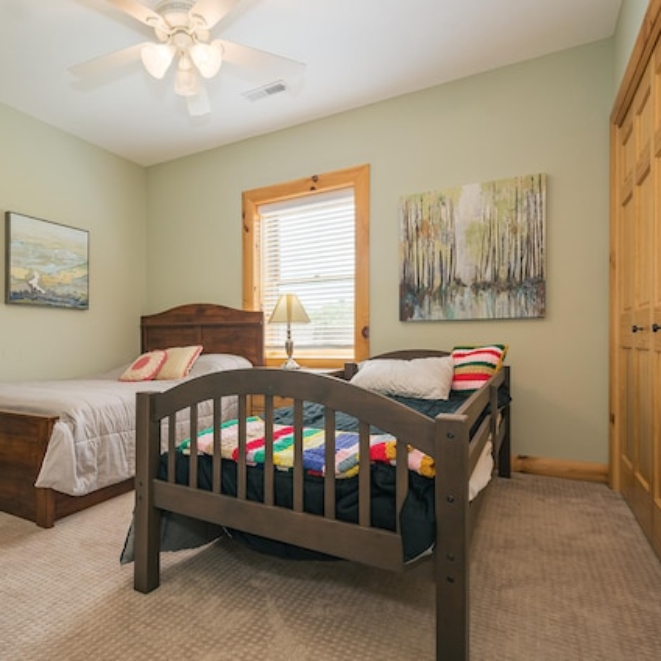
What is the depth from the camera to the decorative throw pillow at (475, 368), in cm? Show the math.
Edges: (450, 355), (506, 355)
Physical size parallel to the image plane ≈ 31.7 cm
Size in the image = 506 - 450 = 56 px
Focal length ≈ 480 px
Distance = focal length · physical size / size in the image = 480 · 31.7 / 56 = 271.7 cm
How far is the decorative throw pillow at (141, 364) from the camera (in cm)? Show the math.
Edges: (130, 381), (164, 350)
Physical size parallel to the image plane ≈ 34.6 cm
Size in the image = √((164 - 130)² + (381 - 350)²) = 46 px
Distance = focal length · physical size / size in the image = 480 · 34.6 / 46 = 361.0 cm
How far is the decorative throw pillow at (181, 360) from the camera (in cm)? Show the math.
Edges: (155, 378), (202, 347)
Physical size parallel to the image plane ≈ 42.6 cm
Size in the image = √((202 - 155)² + (378 - 347)²) = 56 px
Distance = focal length · physical size / size in the image = 480 · 42.6 / 56 = 365.1 cm
